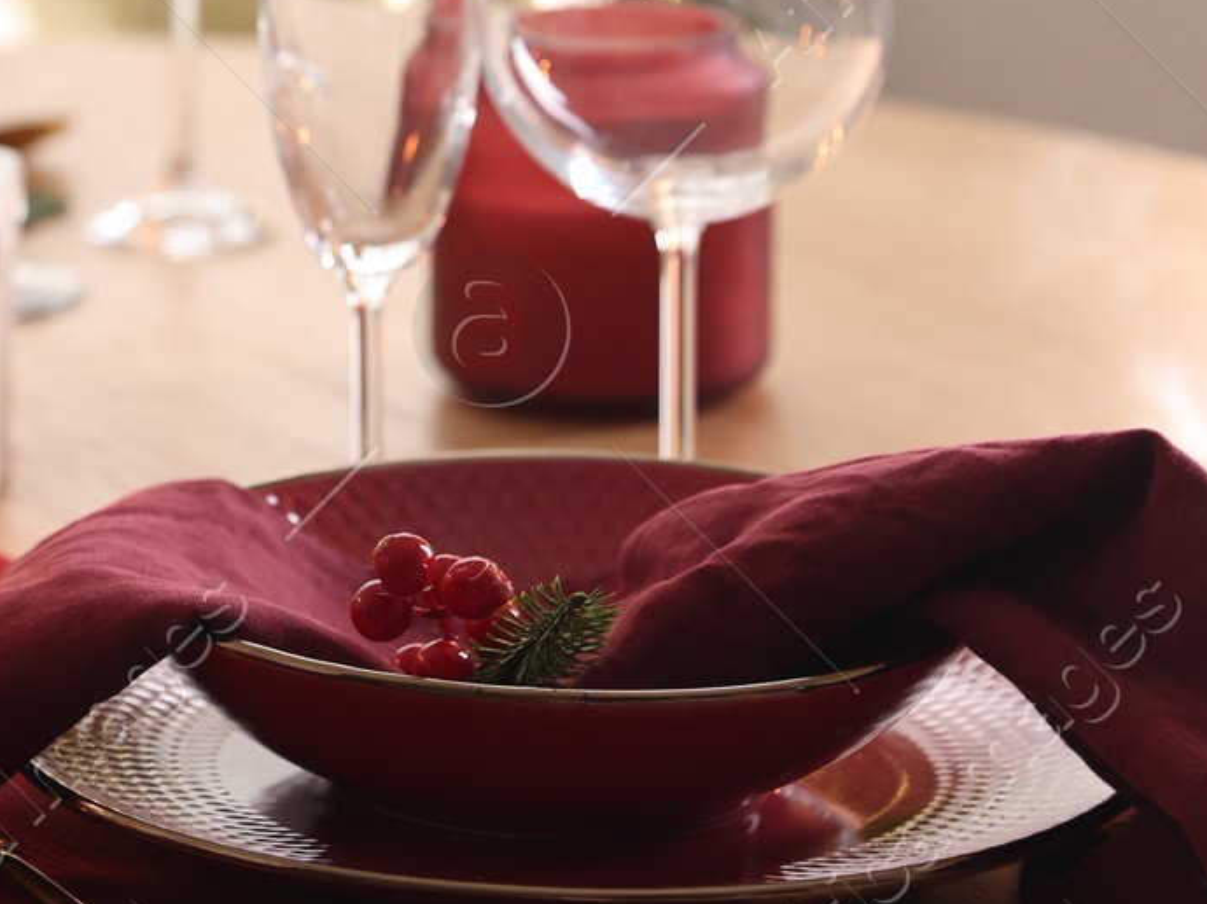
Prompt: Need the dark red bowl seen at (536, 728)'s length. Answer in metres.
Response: 0.15 m

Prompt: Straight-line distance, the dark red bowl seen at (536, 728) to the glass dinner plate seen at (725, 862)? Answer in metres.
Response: 0.06 m

